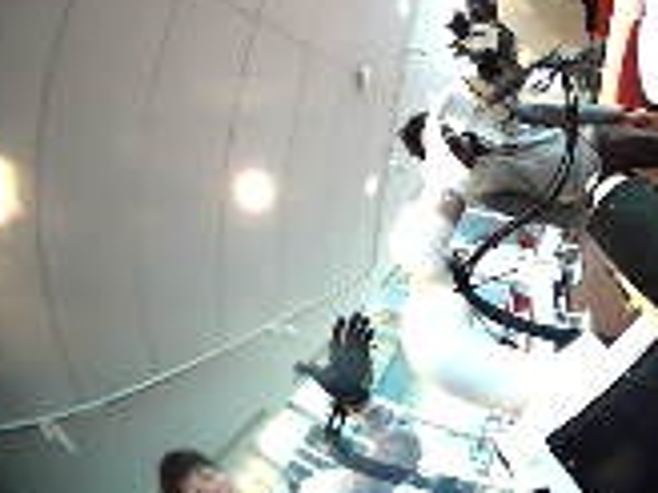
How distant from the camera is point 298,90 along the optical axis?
2262 mm

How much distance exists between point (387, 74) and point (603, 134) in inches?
112.72

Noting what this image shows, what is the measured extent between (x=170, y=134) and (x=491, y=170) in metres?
1.718

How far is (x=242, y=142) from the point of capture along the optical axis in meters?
2.071

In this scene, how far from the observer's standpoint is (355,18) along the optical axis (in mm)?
2380

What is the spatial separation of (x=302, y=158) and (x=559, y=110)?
207.5 cm

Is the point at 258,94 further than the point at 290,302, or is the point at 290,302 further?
the point at 290,302

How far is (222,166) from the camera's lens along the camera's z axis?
202.7 cm

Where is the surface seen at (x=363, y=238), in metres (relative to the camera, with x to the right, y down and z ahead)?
(0.402, -0.091, 3.748)

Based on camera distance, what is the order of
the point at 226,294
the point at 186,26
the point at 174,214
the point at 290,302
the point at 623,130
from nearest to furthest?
1. the point at 623,130
2. the point at 186,26
3. the point at 174,214
4. the point at 226,294
5. the point at 290,302

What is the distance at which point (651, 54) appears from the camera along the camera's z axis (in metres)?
0.756

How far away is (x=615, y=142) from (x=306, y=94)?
2.236 meters

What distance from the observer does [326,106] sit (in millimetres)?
2560

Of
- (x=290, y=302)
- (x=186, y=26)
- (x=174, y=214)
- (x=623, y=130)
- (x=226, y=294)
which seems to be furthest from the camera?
(x=290, y=302)

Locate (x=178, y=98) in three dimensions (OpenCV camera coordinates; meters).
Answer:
(-0.922, -0.765, 1.616)

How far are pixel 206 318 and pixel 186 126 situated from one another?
1.301 meters

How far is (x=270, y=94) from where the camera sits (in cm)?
209.1

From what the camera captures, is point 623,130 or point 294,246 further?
point 294,246

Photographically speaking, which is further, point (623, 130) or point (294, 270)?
point (294, 270)

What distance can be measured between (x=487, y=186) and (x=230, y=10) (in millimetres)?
1866

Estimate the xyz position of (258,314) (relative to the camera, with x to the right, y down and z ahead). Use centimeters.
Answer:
(-60.0, 57.6, 270.1)

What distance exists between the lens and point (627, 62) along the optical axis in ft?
4.039

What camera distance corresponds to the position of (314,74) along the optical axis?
2.315 metres
